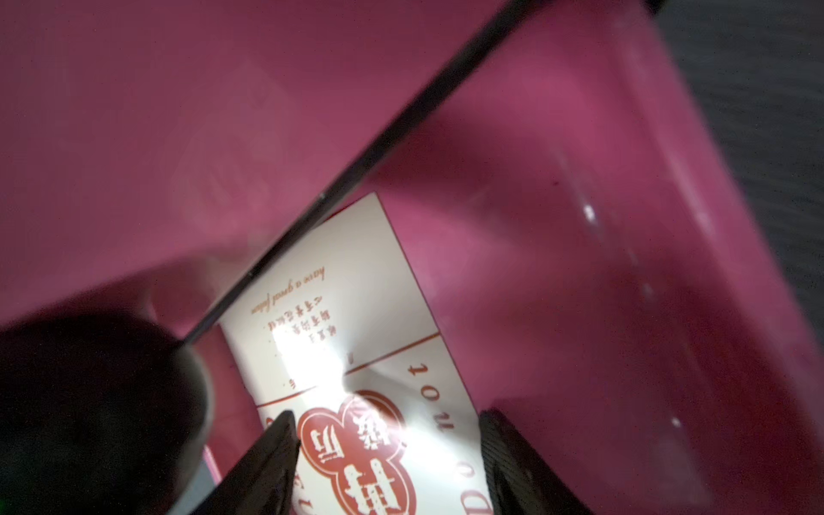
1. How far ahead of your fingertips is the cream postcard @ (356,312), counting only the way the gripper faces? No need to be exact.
About 3 cm, forward only.
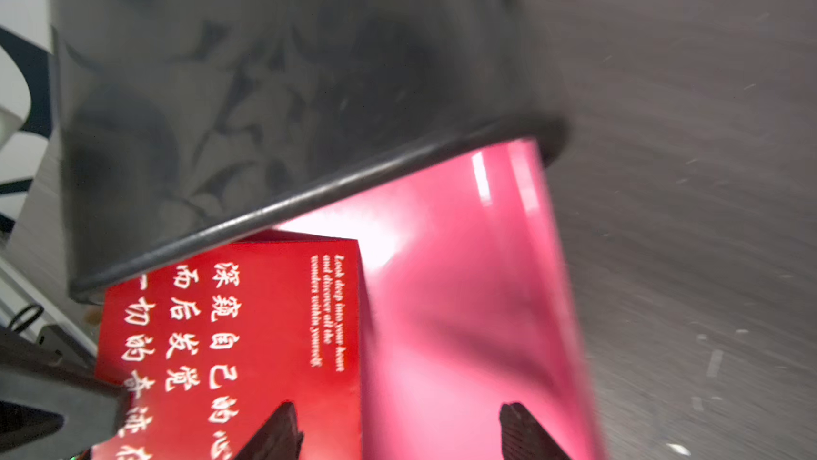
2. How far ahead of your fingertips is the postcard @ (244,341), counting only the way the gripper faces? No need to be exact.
About 4 cm, forward only.
